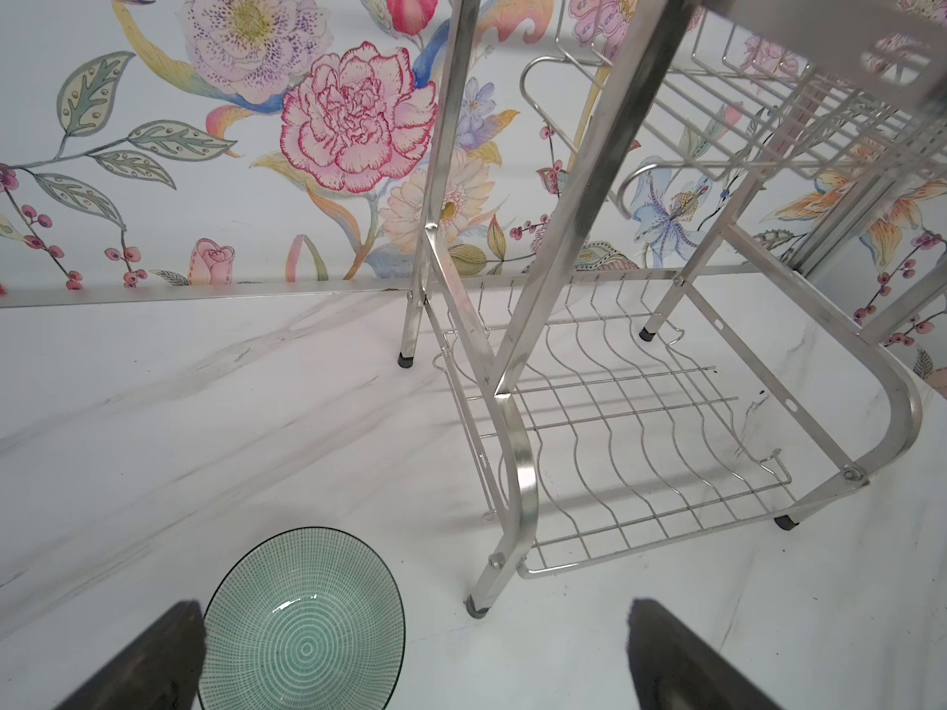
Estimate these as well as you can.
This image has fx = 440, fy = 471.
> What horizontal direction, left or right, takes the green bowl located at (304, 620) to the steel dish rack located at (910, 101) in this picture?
Right
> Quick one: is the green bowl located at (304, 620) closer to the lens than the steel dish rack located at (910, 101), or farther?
Farther
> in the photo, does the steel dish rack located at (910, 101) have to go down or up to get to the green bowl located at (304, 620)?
Down
